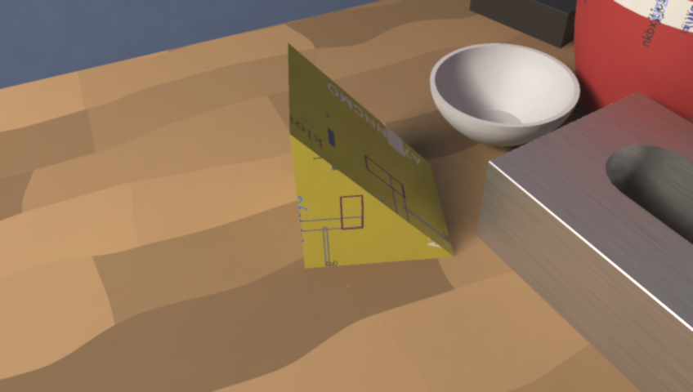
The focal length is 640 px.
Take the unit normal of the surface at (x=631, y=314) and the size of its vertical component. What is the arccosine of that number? ~90 deg
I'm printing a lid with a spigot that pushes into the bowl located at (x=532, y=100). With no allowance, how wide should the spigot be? ~0.100 meters
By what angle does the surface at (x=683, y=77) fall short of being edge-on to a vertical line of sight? ~7 deg
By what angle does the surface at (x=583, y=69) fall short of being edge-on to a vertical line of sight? ~13 deg
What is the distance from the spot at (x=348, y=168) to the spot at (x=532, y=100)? ~0.209 meters
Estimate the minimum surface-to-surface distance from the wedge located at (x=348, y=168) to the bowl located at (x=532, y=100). ~0.031 meters
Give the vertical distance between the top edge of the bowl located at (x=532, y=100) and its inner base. ~0.041 meters
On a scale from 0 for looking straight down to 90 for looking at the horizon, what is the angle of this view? ~46 deg
